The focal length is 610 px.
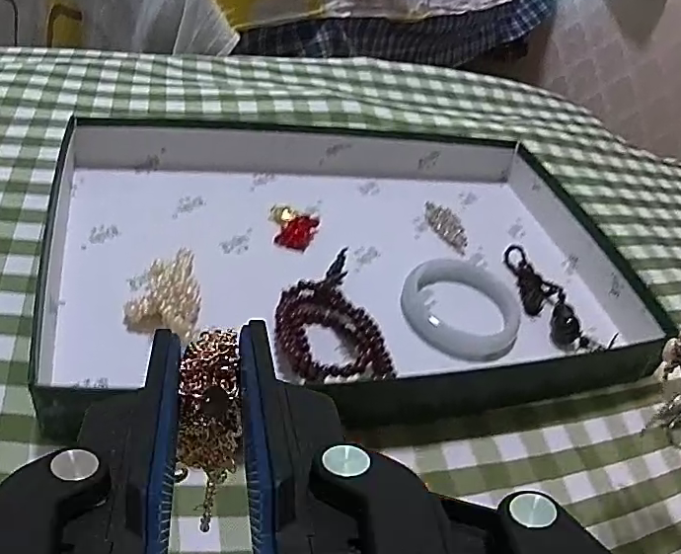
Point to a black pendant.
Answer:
[540,290]

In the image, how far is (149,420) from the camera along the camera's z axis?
3.37 inches

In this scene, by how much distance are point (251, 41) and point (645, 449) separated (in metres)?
0.618

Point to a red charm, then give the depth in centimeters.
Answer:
(291,226), 34.8 centimeters

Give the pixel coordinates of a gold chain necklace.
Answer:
(208, 405)

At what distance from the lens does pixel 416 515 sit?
7.1 centimetres

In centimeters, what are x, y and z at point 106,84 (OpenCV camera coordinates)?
(-19.3, -16.0, 45.9)

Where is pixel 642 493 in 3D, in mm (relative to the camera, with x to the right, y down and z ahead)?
(156, 111, 266)

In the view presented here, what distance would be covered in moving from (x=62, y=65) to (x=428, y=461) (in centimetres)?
44.4

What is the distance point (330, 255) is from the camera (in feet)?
1.149

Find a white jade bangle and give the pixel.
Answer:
(462, 306)

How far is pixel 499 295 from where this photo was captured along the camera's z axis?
1.143ft

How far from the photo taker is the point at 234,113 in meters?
0.462

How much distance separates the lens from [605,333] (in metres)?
0.354

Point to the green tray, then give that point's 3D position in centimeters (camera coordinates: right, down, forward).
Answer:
[451,400], at (5.1, 5.6, 26.7)

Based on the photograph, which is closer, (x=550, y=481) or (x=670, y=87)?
(x=550, y=481)

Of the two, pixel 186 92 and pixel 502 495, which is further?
pixel 186 92

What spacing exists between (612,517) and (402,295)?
0.165 meters

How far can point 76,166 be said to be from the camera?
35.3 cm

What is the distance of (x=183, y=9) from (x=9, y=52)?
19.6 centimetres

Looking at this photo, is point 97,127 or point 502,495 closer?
point 502,495

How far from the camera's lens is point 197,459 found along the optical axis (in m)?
0.127
